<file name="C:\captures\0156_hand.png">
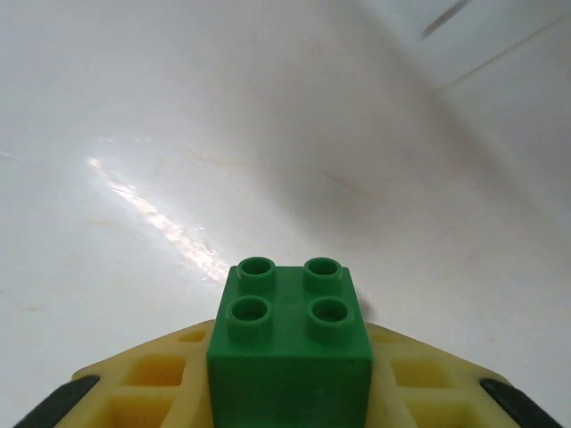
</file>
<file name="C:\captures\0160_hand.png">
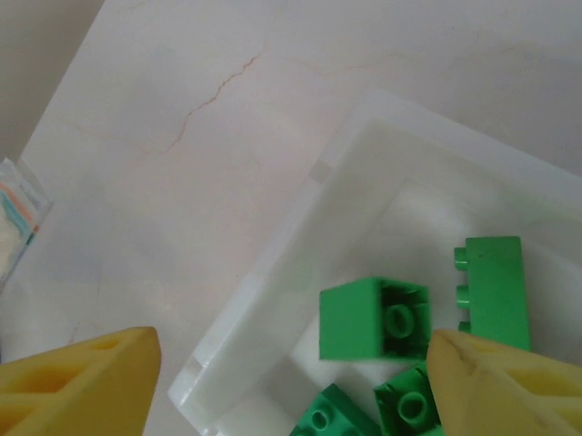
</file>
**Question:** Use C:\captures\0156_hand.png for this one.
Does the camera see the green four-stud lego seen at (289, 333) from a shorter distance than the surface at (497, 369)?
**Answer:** Yes.

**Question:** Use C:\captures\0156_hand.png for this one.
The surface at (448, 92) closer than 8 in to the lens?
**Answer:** Yes.

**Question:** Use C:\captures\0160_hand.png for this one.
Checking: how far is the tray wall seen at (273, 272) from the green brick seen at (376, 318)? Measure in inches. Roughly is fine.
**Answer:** 2 in.

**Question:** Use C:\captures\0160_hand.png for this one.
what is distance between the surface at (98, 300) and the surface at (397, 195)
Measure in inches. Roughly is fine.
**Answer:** 9 in.

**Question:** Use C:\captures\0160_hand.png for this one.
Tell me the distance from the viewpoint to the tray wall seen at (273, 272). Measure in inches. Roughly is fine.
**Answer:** 5 in.

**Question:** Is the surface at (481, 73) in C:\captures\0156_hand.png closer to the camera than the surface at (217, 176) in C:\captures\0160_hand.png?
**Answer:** Yes.

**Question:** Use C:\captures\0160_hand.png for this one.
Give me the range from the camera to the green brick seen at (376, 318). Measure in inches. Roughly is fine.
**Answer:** 6 in.

